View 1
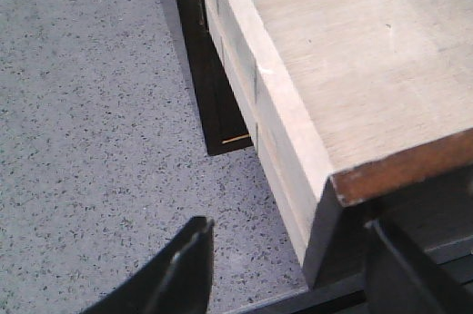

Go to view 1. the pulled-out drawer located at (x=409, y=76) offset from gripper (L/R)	6.3 cm to the right.
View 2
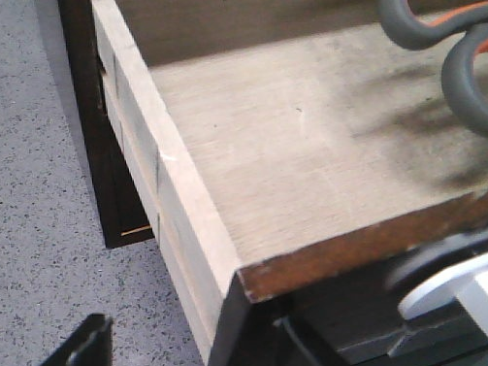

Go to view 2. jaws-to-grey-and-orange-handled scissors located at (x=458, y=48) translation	10.5 cm to the right, 6.6 cm up and 10.1 cm forward.
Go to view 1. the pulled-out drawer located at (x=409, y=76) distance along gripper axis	12.7 cm.
